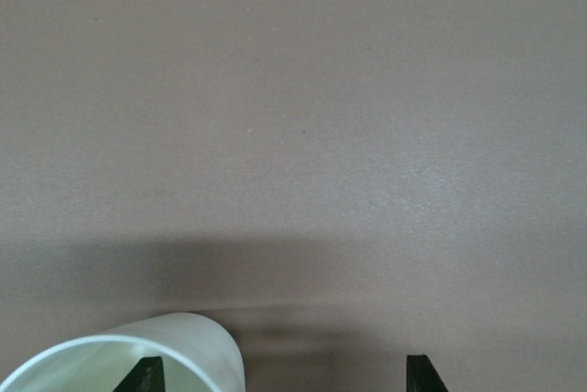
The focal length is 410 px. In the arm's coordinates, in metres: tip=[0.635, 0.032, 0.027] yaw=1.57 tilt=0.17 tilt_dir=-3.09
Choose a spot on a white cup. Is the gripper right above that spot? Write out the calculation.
White cup: pixel (65, 381)
Going straight down, the gripper lands at: (288, 341)
Error right in the image ≈ -0.074 m
Error up in the image ≈ 0.001 m
Image right, in the arm's axes = (cos(yaw), sin(yaw)) = (cos(1.57), sin(1.57)) = (0.001, 1.000)
Image up, in the arm's axes = (-sin(yaw), cos(yaw)) = (-1.000, 0.001)
Move = error right × image right + error up × image up = -0.074 × (0.001, 1.000) + 0.001 × (-1.000, 0.001) = (-0.001, -0.074) m
Target = tip + move = (0.635, 0.032) + (-0.001, -0.074) = (0.634, -0.042) m
Length of the move = √((-0.001)² + (-0.074)²) = 0.074 m
Lined up (within 0.02 m)? 0.074 ≥ 0.02, so no
